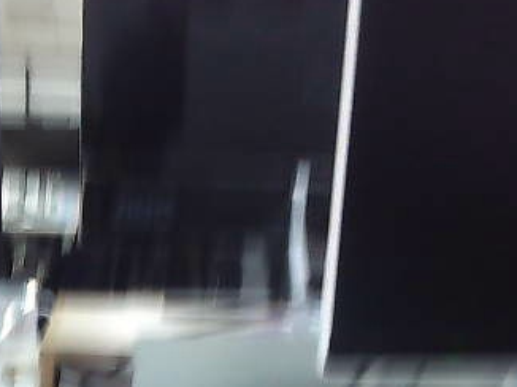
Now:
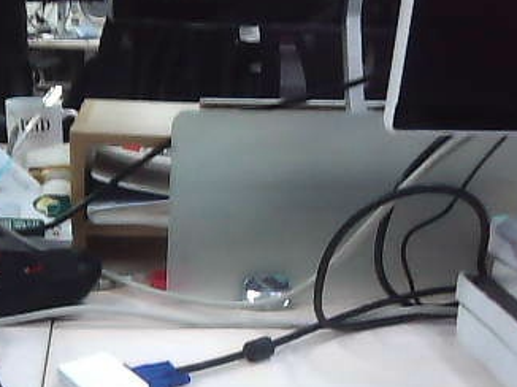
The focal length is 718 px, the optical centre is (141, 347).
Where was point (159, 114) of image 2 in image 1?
[123, 332]
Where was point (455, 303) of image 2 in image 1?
out of view
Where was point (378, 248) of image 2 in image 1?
out of view
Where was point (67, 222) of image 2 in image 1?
out of view
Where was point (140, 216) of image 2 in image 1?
out of view
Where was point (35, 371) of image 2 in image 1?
out of view
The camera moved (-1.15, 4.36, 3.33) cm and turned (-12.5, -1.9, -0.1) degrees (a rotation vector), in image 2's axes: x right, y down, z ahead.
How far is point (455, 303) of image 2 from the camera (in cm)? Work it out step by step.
Same point in image 1: out of view, so can't triangulate
Depth ≈ 59.4 cm
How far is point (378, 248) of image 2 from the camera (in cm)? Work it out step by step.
Same point in image 1: out of view, so can't triangulate
Depth ≈ 57.7 cm
